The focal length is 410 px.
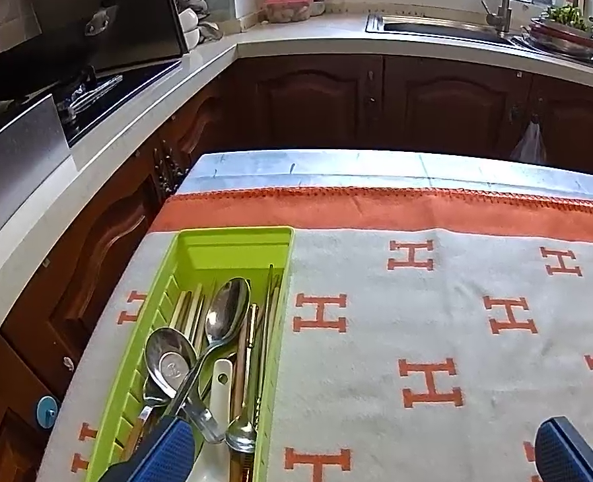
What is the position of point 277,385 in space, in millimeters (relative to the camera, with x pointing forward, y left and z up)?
(301, 16, -111)

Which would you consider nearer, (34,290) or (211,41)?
(34,290)

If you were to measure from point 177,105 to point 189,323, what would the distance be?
441mm

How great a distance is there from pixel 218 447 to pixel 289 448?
0.05 metres

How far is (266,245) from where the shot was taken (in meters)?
0.39

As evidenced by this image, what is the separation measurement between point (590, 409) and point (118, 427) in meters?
0.37

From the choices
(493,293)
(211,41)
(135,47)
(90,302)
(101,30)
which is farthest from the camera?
(211,41)

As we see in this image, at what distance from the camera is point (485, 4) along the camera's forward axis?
3.612ft

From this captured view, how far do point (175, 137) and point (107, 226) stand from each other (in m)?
0.24

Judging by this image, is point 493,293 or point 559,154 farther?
point 559,154

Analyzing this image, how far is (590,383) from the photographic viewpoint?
263 mm

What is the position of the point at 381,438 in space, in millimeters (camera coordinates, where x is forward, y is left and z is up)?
(257, -58, -138)

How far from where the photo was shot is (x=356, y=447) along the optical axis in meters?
0.25

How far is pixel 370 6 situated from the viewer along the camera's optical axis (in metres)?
1.25

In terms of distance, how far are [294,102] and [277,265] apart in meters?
0.69

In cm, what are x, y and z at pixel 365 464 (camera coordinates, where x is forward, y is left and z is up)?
(24.3, -4.4, -15.1)

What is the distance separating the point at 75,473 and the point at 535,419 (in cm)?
36.5

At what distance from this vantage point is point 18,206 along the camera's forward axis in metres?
0.39

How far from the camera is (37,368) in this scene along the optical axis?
0.37 metres

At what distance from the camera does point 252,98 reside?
99.3cm

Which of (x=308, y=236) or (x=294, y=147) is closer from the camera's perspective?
(x=308, y=236)

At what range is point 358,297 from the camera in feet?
1.20

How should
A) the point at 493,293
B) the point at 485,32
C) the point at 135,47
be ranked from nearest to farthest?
the point at 493,293 < the point at 135,47 < the point at 485,32
